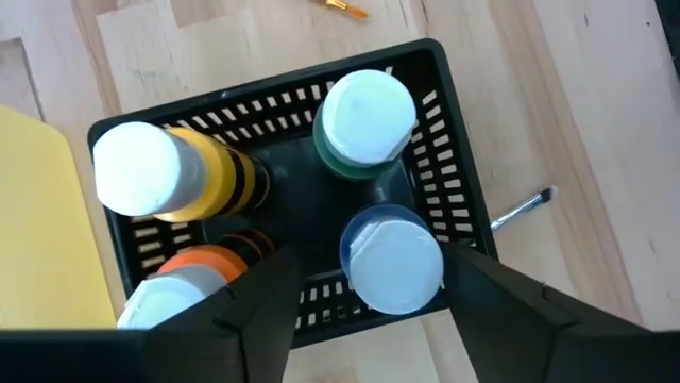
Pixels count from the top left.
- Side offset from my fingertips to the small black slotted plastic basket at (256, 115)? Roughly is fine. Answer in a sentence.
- The left/right gap between the gripper fingers and the small black slotted plastic basket measures 2 inches left.
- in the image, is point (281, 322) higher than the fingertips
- No.
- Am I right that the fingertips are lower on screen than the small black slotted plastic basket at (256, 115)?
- Yes.
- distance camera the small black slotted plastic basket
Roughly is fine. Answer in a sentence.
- Relative to the camera, the small black slotted plastic basket sits at a depth of 6 inches.
